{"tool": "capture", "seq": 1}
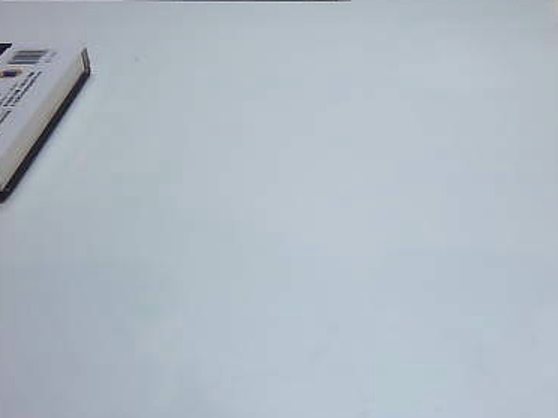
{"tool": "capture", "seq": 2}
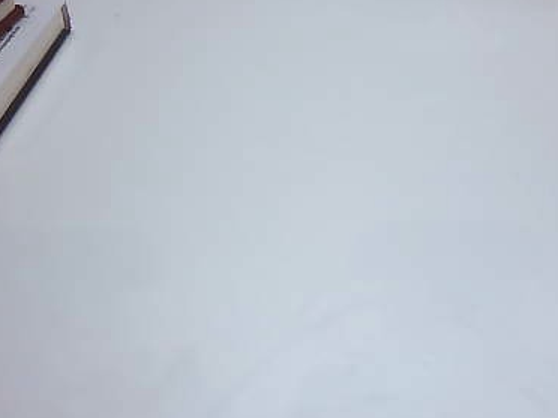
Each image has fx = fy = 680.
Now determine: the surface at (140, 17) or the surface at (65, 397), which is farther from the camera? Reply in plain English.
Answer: Comparing the surface at (65, 397) and the surface at (140, 17), the more distant object is the surface at (140, 17).
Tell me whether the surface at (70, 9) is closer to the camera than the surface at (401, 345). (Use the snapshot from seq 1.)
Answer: Nope
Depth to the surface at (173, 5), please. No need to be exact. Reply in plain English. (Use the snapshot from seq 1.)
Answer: The camera is separated from the surface at (173, 5) by 26 inches.
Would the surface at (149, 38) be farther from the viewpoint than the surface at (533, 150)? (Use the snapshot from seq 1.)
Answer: Yep
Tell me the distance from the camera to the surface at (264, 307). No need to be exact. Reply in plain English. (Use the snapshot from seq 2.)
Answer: The camera's distance to the surface at (264, 307) comes out to 11 inches.
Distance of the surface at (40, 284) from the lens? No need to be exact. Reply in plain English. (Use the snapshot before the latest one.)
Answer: The z-distance from the camera to the surface at (40, 284) is 13 inches.
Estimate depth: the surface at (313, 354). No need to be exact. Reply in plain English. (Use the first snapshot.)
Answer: The surface at (313, 354) is at a depth of 11 inches.
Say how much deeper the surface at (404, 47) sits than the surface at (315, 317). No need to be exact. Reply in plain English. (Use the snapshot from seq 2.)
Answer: The distance from the camera to the surface at (404, 47) minus the distance to the surface at (315, 317) comes out to 8 inches.
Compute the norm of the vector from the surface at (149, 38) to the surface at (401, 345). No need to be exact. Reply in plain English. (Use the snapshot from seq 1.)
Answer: The segment joining the surface at (149, 38) and the surface at (401, 345) has a length of 16 inches.
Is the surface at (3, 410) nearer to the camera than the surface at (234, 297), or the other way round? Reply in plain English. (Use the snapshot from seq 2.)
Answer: The surface at (234, 297) and the surface at (3, 410) differ in depth, and the closer of them is the surface at (3, 410).
